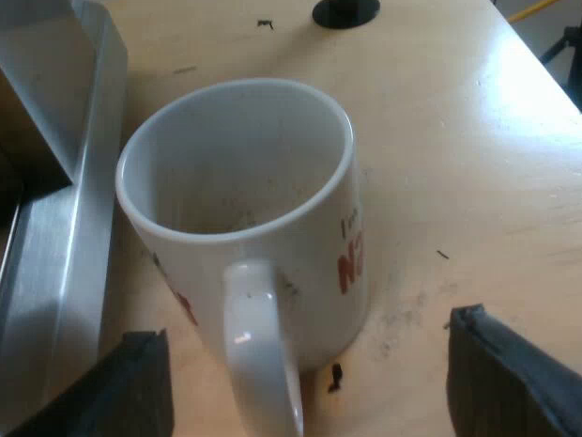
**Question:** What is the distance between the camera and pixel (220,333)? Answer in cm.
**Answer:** 21.3 centimetres

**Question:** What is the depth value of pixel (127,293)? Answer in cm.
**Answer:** 28.0 centimetres

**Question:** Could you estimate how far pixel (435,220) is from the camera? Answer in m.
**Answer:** 0.281 metres

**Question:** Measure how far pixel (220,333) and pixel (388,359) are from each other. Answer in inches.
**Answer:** 2.8 inches

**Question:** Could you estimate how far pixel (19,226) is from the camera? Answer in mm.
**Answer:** 242 millimetres

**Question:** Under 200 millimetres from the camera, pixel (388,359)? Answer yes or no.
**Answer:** No

